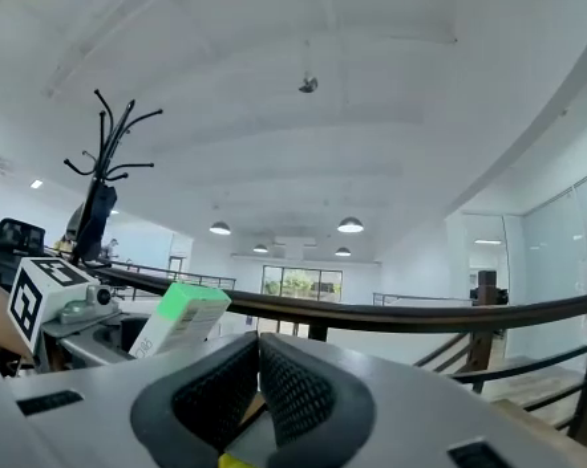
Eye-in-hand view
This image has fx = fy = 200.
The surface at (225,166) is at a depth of 4.73 metres.
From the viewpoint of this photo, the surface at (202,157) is 4.36 metres away.
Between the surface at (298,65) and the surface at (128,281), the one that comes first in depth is the surface at (128,281).
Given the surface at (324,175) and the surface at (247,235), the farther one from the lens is the surface at (247,235).
